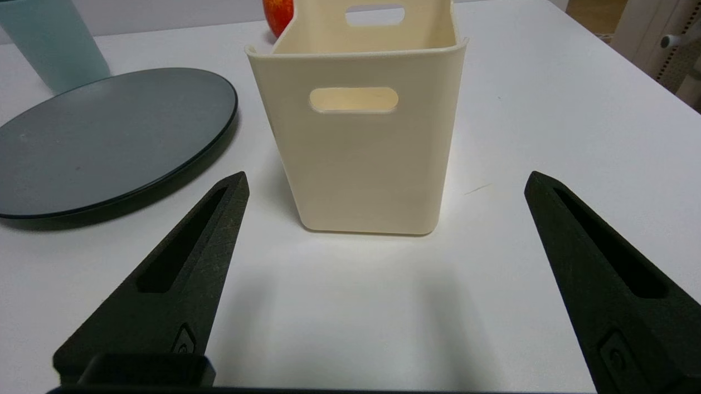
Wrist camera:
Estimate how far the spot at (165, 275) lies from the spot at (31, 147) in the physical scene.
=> 34.6 cm
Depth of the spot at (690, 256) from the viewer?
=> 21.0 cm
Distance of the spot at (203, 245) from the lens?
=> 9.1 cm
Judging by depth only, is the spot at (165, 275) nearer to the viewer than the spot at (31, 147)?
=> yep
